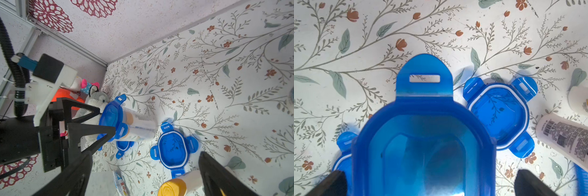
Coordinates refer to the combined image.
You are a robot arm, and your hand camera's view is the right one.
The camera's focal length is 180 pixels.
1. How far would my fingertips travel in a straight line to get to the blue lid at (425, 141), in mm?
Around 20 mm, I'd say.
